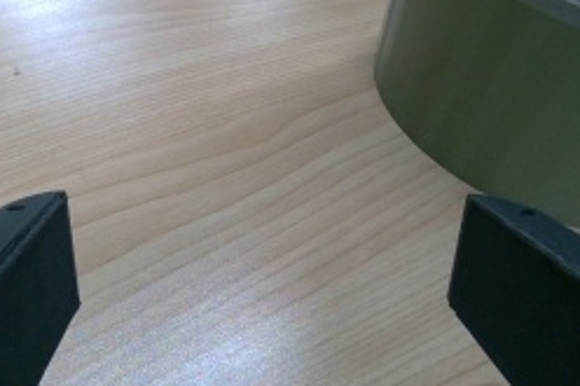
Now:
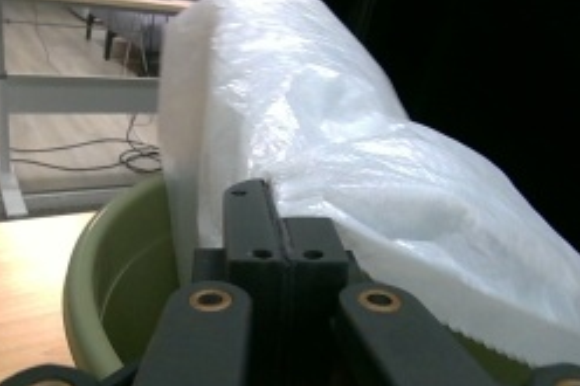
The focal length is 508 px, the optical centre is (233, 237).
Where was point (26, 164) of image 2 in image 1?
out of view
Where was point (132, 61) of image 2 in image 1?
out of view
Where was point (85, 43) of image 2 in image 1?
out of view
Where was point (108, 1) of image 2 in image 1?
out of view
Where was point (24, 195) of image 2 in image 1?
out of view
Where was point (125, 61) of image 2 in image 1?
out of view
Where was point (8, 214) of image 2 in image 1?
out of view
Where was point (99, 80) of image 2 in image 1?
out of view
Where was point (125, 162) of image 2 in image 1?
out of view
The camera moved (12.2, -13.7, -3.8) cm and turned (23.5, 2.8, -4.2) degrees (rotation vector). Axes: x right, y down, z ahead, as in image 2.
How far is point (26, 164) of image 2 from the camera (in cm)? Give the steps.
In image 1: out of view, so can't triangulate
Depth ~ 207.7 cm
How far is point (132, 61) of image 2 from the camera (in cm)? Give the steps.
In image 1: out of view, so can't triangulate
Depth ~ 358.4 cm
